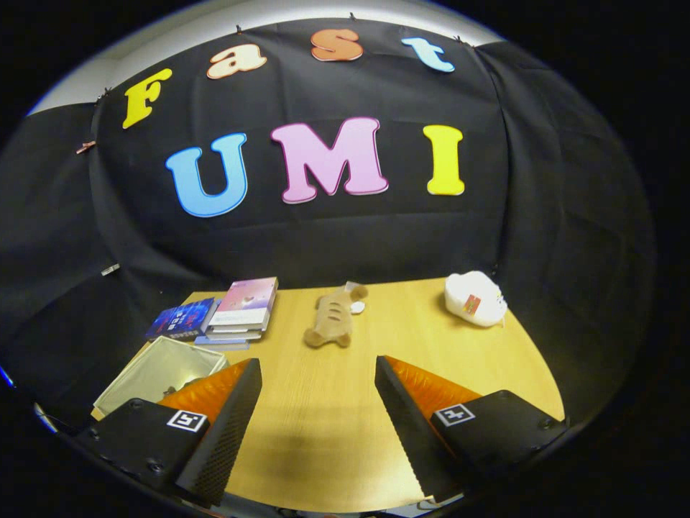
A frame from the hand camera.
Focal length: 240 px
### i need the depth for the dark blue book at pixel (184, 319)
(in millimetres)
615 mm.

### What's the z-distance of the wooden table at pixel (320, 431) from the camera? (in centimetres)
31.5 cm.

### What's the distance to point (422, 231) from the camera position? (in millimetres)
834 mm.

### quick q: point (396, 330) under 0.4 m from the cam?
Nope.

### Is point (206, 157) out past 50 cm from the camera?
Yep.

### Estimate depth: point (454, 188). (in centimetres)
77.1 cm.

